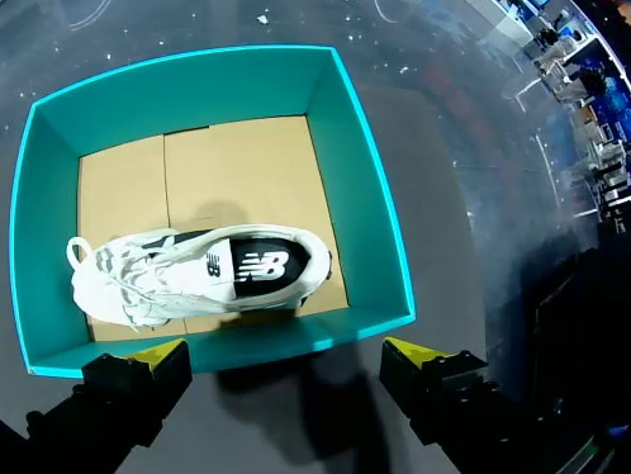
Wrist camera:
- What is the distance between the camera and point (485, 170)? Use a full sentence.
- Along the camera's viewing axis, point (485, 170) is 159.4 cm out.
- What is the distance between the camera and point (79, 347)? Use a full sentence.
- Along the camera's viewing axis, point (79, 347) is 20.1 cm out.
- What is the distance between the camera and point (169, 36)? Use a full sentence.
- Along the camera's viewing axis, point (169, 36) is 35.8 cm out.
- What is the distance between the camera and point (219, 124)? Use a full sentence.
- Along the camera's viewing axis, point (219, 124) is 34.2 cm out.
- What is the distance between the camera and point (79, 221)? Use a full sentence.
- Along the camera's viewing axis, point (79, 221) is 26.2 cm out.
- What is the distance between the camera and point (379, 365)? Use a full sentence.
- Along the camera's viewing axis, point (379, 365) is 34.6 cm out.
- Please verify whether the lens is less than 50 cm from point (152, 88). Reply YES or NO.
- YES
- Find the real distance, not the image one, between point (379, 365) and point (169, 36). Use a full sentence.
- Taking depth into account, point (379, 365) and point (169, 36) are 68.7 cm apart.
